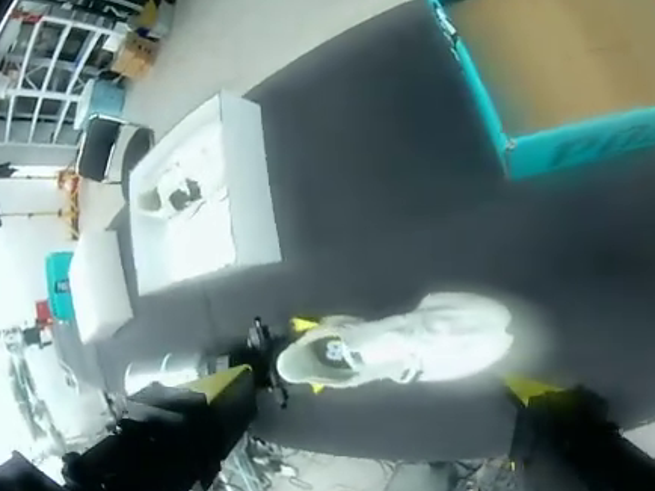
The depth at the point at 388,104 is 0.41 m.
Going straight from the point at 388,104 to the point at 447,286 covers 0.26 m.
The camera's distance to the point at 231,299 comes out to 0.60 m.
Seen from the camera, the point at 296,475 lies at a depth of 1.60 m.
